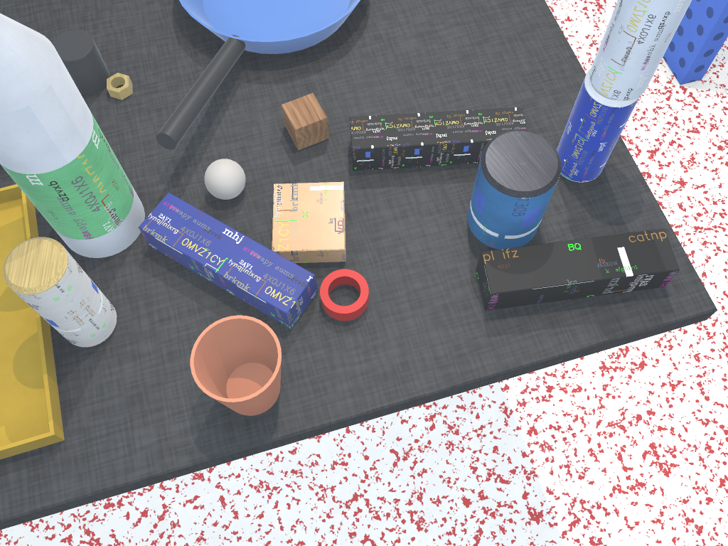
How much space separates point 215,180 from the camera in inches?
28.88

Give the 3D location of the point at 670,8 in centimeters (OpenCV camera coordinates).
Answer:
(23.5, -20.3, 54.8)

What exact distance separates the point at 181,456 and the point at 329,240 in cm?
24.7

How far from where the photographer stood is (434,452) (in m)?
1.39

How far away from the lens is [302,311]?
2.317ft

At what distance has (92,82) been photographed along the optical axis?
816 millimetres

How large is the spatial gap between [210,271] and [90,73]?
0.970ft

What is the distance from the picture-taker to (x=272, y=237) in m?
0.72

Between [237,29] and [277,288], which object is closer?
[277,288]

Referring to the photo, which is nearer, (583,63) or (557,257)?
(557,257)

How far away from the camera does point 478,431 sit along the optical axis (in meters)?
1.40

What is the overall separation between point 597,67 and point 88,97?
0.56 metres

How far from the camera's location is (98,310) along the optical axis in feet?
2.16

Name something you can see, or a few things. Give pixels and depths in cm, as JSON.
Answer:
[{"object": "nut", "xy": [117, 82], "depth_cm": 83.3}, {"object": "block", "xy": [305, 121], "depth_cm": 76.5}]

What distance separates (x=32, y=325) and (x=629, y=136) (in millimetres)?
1438

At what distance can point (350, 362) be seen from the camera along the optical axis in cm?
68.6

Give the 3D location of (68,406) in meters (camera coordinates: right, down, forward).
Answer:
(-0.278, 0.125, 0.671)

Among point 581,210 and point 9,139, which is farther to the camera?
point 581,210
